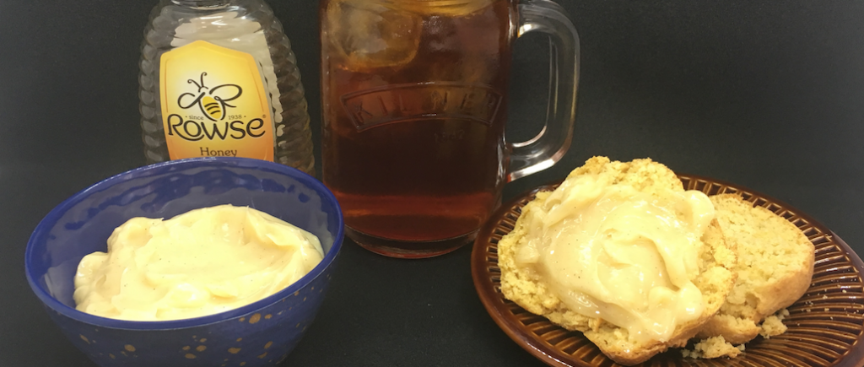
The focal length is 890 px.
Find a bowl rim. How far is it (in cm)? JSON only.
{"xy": [192, 321], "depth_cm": 28.6}
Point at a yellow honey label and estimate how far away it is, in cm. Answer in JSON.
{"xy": [214, 104], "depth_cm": 39.4}
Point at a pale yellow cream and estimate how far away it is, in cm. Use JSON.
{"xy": [193, 265], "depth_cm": 33.0}
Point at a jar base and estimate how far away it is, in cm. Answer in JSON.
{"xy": [408, 246], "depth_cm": 41.3}
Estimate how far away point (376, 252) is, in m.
0.42
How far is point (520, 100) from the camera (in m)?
0.49
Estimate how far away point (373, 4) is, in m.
0.36
